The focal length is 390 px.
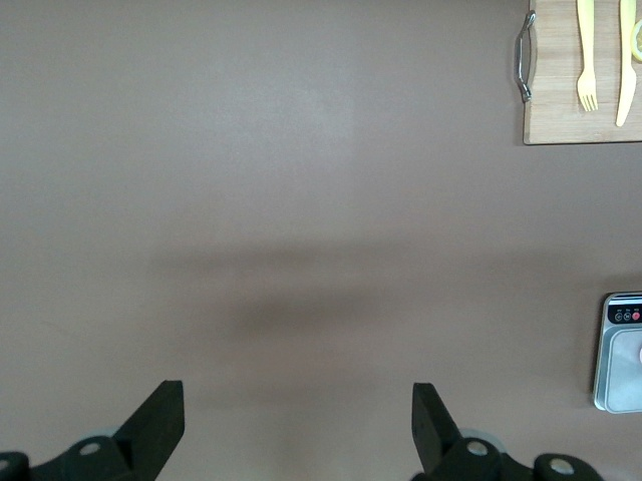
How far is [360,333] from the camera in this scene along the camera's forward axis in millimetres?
600

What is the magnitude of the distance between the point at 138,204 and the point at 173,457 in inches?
15.79

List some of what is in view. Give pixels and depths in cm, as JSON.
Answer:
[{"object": "scale", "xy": [622, 351], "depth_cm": 60.8}]

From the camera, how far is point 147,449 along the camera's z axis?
12.1 cm

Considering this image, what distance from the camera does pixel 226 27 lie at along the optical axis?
0.507 meters

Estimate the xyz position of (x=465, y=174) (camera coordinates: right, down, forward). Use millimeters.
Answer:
(208, -103, 568)

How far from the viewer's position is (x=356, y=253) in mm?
577

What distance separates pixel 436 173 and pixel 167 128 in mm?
382

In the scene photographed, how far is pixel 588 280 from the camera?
0.615 meters

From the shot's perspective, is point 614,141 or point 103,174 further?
point 614,141

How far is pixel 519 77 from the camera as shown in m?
0.547

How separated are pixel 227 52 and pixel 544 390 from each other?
717 millimetres

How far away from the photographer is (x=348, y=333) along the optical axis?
598mm

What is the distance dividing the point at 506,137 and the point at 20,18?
66.3 centimetres

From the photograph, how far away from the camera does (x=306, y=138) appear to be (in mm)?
540

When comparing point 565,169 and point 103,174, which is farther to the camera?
point 565,169

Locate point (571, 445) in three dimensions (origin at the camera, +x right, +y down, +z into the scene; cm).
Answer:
(42.9, 34.9, 66.9)

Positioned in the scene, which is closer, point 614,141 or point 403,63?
point 403,63
